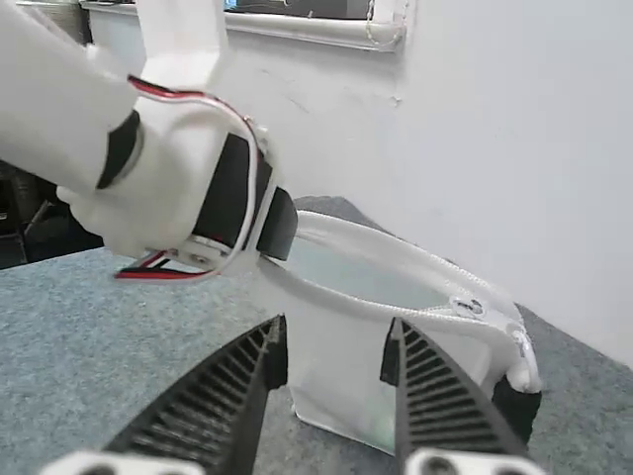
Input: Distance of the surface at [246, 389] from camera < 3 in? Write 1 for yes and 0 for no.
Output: 0
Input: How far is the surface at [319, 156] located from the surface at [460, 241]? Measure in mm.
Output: It comes to 323 mm.
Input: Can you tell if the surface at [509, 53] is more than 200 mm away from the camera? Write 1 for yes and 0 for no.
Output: 1
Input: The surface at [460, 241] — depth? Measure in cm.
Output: That's 55.7 cm.
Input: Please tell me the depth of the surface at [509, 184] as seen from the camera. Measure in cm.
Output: The camera is 50.3 cm from the surface at [509, 184].
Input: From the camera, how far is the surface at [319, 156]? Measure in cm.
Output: The depth is 78.3 cm.
